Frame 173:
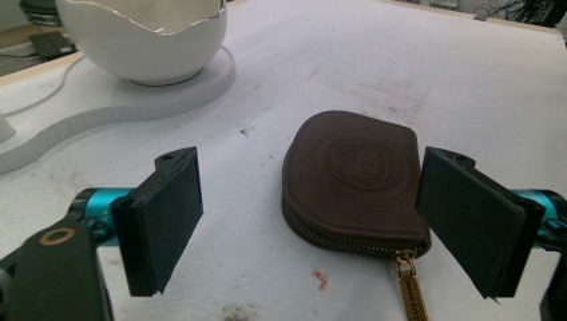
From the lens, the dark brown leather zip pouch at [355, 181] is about 0.171 metres away.
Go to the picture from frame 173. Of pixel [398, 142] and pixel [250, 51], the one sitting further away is pixel [250, 51].
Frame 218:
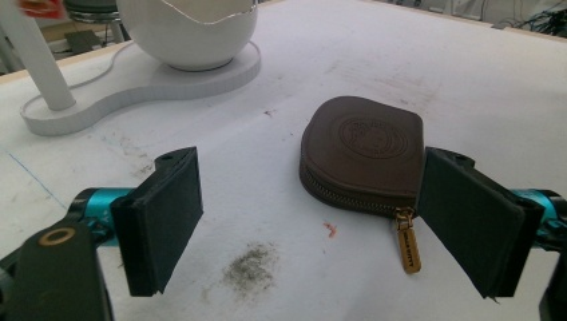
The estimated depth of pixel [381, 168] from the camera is 0.186 metres.
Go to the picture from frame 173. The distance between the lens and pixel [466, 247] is 0.082 metres.
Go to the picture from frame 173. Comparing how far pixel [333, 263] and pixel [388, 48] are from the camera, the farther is pixel [388, 48].
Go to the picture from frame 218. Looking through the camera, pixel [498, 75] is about 0.371 metres away.
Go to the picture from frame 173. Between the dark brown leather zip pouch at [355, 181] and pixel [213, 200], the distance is 0.092 metres.
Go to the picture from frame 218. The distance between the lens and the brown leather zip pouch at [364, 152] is 0.196 metres.
